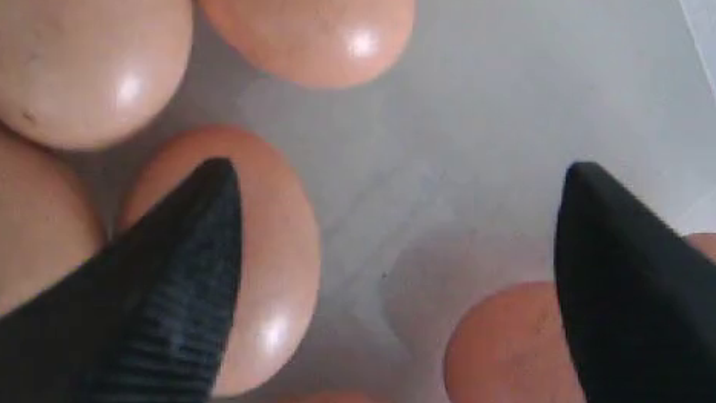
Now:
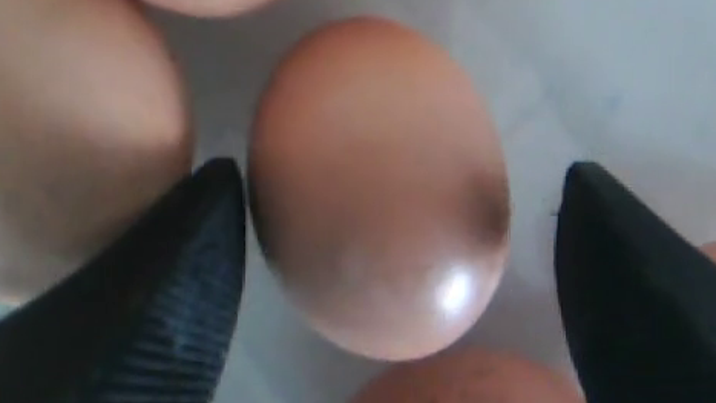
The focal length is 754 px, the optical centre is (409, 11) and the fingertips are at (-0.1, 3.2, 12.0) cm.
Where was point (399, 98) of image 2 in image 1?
[249, 183]
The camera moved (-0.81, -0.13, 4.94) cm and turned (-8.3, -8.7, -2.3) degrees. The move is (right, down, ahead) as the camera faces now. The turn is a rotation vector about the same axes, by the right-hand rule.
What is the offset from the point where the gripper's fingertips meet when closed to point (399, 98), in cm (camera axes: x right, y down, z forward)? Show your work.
In image 1: (249, 183)
Lens distortion: small
Corrected for the turn = (249, 183) rotated by (8.3, 8.7, 2.3) degrees = (364, 65)
Shift in x = 364 - 399 = -35 px
Pixels from centre = 364 - 409 = -45 px
Depth = (focal length × move right - pixels from centre × move ahead) / shift = (754 × (-0.81) - (-45) × 4.94) / (-35) = (-610.74 - (-222.3)) / (-35) = -388.44 / (-35) = 11.1 cm
Right of the camera = (x - centre x) × depth / focal length = (399 - 409) × 11.1 / 754 = -0.1 cm
Down from the camera = (y - centre y) × depth / focal length = (98 - 11) × 11.1 / 754 = 1.3 cm
From the fingertips = (right, down, depth) - fingertips = (-0.1, 1.3, 11.1) - (-0.1, 3.2, 12.0) = (0.0, -1.9, -0.9) cm
If I closed now, would that point be between the fingertips? no
